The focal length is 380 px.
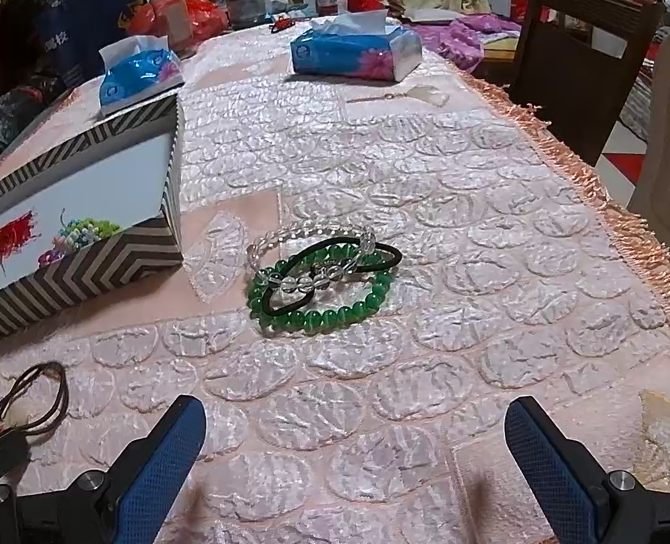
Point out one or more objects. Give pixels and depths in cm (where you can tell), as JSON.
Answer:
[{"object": "clear bead bracelet", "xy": [312, 242]}, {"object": "green bead bracelet", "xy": [321, 298]}, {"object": "dark chair", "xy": [585, 50], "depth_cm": 55.6}, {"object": "black hair tie", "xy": [377, 267]}]

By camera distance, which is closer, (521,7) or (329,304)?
(329,304)

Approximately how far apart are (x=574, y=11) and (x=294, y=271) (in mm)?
876

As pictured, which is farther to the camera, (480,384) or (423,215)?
(423,215)

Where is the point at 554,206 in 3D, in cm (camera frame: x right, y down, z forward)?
(14.2, -4.4, 21.4)

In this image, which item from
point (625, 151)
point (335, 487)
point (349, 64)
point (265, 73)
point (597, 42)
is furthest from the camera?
point (597, 42)

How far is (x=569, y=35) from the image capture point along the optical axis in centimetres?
59.2

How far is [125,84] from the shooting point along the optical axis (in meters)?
0.446

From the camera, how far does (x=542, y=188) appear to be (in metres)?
0.228

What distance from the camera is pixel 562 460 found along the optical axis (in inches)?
2.71

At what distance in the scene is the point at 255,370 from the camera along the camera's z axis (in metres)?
0.159

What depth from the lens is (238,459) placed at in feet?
0.432

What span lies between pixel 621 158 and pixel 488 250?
7.312 ft

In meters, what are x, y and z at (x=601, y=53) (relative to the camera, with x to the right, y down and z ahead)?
(0.515, -0.444, 0.514)

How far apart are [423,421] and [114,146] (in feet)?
1.271

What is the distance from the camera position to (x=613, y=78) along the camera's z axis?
50.3cm

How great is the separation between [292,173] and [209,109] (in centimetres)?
19.6

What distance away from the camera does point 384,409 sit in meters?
0.141
